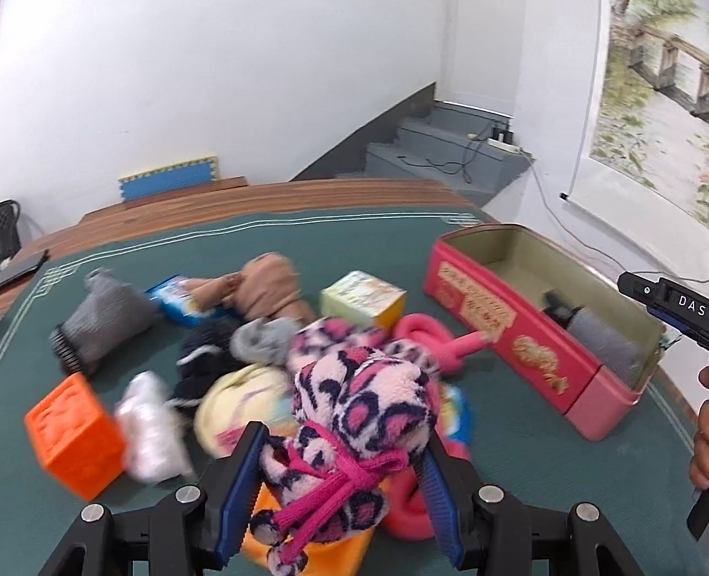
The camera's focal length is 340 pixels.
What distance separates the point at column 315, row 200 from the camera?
59 cm
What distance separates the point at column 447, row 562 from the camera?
14 cm
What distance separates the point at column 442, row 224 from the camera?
53 cm
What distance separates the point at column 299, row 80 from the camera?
167 cm
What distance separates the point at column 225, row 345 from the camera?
21 cm
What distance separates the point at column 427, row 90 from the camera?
196 cm
